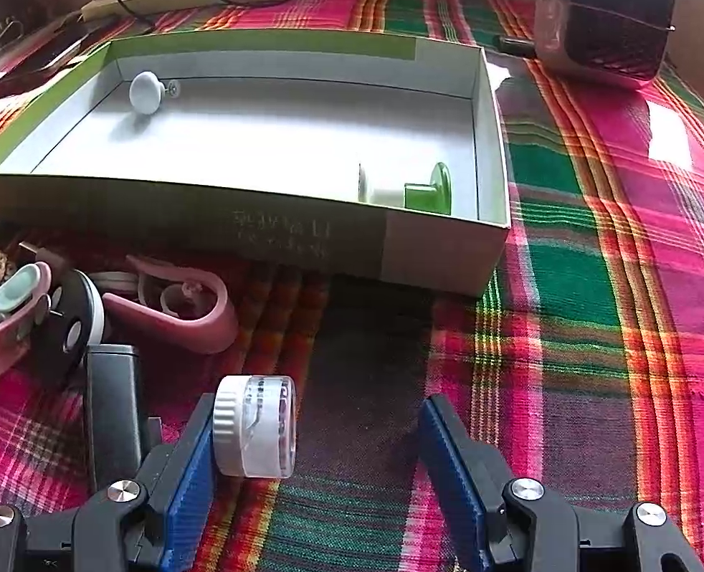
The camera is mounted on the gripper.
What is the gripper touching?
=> A small clear container with a white ridged cap, against its left finger.
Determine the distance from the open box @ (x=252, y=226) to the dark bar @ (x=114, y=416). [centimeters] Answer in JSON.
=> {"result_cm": 7.5}
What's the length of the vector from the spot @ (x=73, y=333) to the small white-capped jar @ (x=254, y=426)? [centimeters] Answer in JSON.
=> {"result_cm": 6.8}
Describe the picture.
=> An open gripper with blue-padded fingers is over a colourful plaid cloth, with a small white-capped container at its left finger, pink items to the left, and a shallow open box holding a white knob-like object and a green and white object behind.
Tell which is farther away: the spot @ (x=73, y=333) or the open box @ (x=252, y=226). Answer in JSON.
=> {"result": "open box"}
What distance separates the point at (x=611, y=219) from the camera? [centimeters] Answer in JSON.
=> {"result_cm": 18.0}
